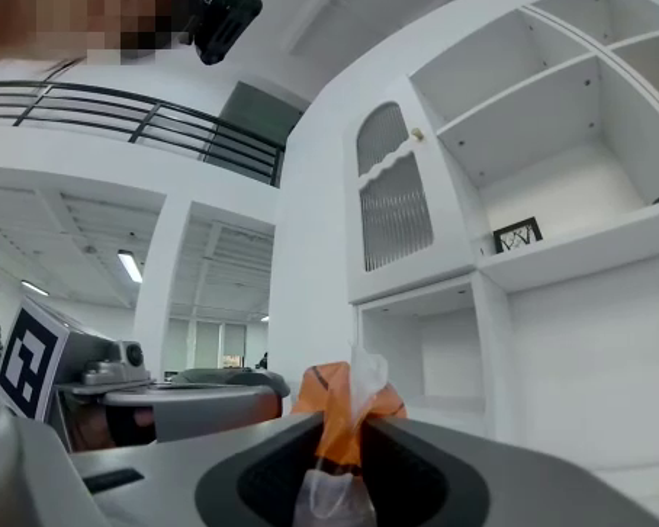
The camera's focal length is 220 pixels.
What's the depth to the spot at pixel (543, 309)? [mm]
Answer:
roughly 336 mm
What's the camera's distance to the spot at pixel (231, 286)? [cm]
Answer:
roughly 370.6 cm
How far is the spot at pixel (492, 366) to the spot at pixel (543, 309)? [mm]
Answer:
roughly 258 mm
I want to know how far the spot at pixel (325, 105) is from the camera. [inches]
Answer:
roughly 76.0 in
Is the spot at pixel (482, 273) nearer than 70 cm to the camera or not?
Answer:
yep
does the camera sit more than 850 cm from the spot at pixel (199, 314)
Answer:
nope
